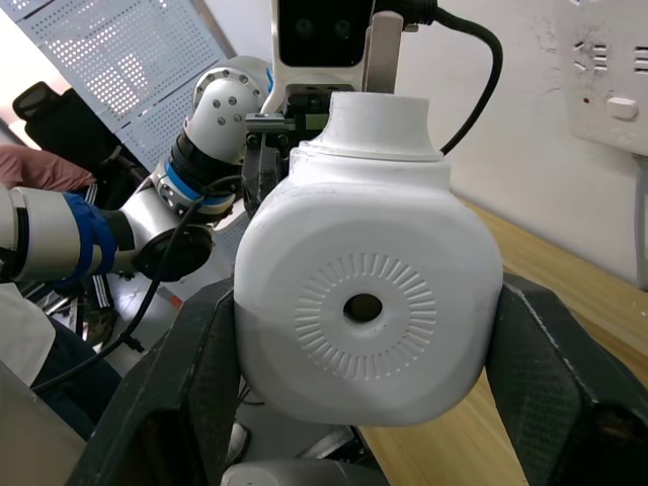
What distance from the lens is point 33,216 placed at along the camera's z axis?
26.9 centimetres

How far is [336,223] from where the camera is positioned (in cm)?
7.7

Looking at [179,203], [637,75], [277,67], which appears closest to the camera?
[277,67]

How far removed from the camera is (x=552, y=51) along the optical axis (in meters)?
0.309

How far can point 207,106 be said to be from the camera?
0.274 meters

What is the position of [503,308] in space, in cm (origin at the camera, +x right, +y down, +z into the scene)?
(3.9, 1.4, 8.5)

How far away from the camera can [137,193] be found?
328mm

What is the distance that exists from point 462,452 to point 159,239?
0.996 ft

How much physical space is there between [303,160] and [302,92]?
114 millimetres

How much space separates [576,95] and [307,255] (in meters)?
0.311

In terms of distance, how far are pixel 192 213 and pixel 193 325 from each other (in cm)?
26.1

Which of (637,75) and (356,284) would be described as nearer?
(356,284)

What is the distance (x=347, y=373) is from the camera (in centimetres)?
8.6

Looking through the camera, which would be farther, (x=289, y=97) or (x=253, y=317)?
(x=289, y=97)

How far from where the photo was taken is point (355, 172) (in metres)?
0.080

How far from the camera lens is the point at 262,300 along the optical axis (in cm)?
8.1

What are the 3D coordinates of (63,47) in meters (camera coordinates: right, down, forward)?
(-0.756, -0.567, 1.128)

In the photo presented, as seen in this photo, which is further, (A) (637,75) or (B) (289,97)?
(A) (637,75)

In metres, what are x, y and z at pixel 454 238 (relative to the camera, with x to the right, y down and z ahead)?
(0.026, -0.001, 0.078)

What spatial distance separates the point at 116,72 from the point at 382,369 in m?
1.396

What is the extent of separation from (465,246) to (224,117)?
236 millimetres

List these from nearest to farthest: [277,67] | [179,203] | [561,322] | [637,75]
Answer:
[561,322]
[277,67]
[637,75]
[179,203]

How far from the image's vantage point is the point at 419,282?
0.081m
